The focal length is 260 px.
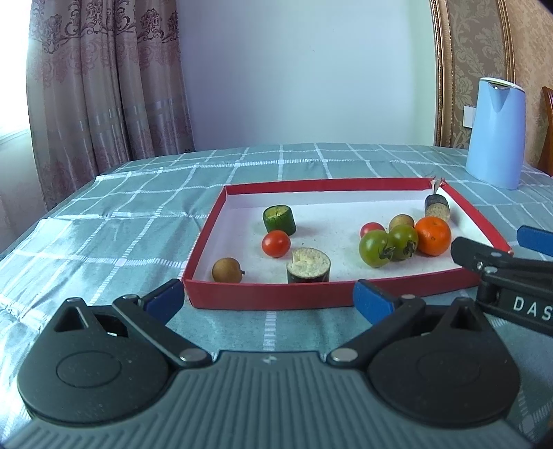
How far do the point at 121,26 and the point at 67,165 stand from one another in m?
0.604

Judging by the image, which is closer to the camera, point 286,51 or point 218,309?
point 218,309

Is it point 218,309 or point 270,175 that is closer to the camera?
point 218,309

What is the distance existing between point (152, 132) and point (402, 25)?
1.271 metres

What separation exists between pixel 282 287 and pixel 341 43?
3.676ft

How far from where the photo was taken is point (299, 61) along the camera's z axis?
994 millimetres

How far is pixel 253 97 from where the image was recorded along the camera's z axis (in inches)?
44.85

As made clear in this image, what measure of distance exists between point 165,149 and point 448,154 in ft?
3.965

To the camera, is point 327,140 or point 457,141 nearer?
point 457,141

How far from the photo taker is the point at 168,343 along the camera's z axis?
0.209ft

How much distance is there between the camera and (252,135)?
1241 millimetres

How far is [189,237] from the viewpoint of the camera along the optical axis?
0.302 metres

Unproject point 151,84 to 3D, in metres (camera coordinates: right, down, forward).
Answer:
(-0.570, -0.648, 1.028)

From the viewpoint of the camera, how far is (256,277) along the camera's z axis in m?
0.233

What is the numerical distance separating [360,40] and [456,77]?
435mm

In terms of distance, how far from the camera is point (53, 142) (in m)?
0.634

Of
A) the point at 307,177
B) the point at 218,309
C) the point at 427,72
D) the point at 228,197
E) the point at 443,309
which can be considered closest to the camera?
the point at 443,309

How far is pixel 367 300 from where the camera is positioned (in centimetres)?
11.2

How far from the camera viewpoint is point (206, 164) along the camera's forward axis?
53.8cm

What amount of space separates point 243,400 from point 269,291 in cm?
13.9

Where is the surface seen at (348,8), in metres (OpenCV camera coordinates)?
(0.340, -0.910, 0.798)

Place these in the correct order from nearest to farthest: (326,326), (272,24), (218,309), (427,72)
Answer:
(326,326) → (218,309) → (427,72) → (272,24)

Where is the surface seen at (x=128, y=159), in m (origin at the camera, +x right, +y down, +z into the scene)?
(-0.605, -0.255, 0.969)
